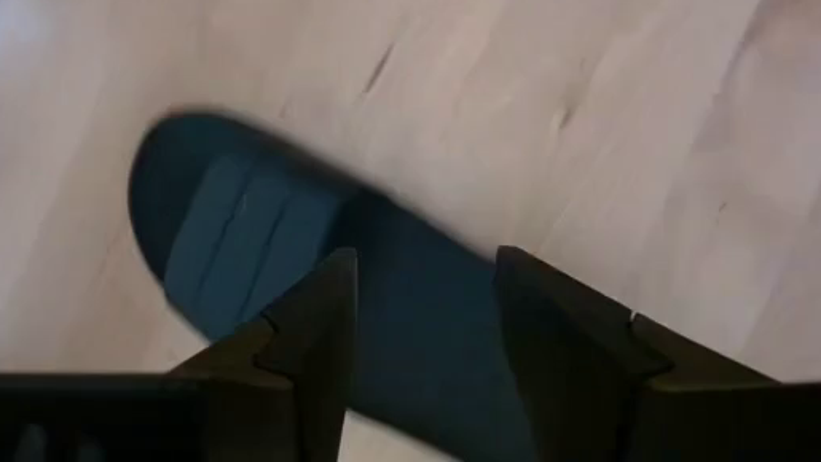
How far in the gripper's pointing direction does the slide at pixel (x=260, y=242) lie beyond the fingertips?
Answer: 75 mm
Does the slide at pixel (x=260, y=242) lie on the left-hand or right-hand side of the gripper?
Answer: Left
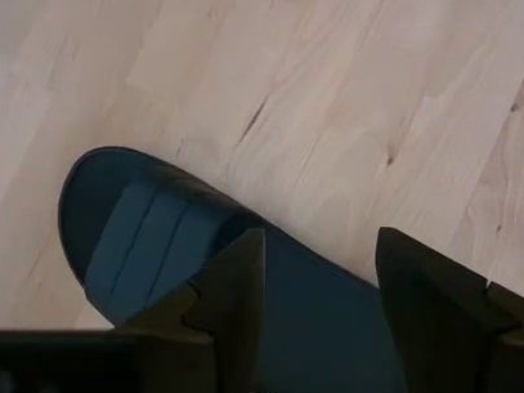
How far in the gripper's pointing direction does the black slide at pixel (x=155, y=235) lie beyond the fingertips?
Answer: 88 mm
Does the black slide at pixel (x=155, y=235) lie on the left-hand or right-hand side of the gripper?
Answer: Left
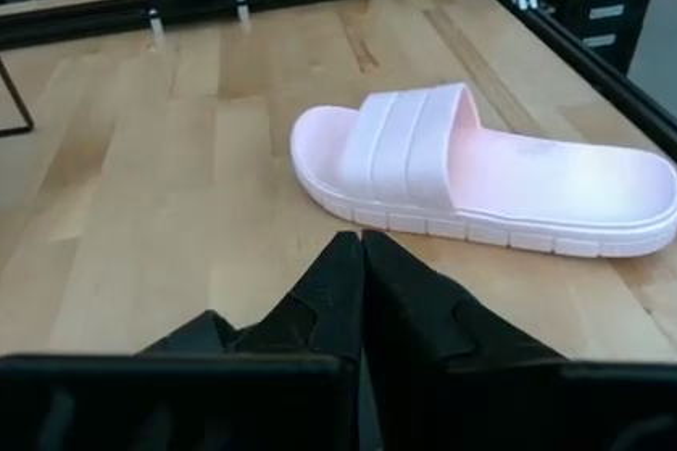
How far in the gripper's pointing direction does the pink slide lie beyond the fingertips?
Answer: 221 mm
Does the pink slide lie on the left-hand or right-hand side of the gripper?
Answer: Right
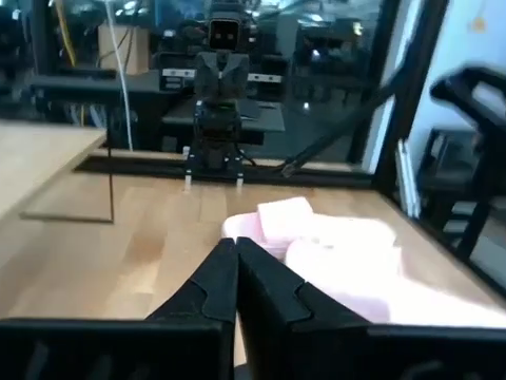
How far in the gripper's pointing direction does the pink slides at pixel (x=307, y=227) lie beyond the fingertips?
Answer: 330 mm
Does the pink slides at pixel (x=307, y=227) lie on the left-hand or right-hand side of the gripper?
Answer: Right
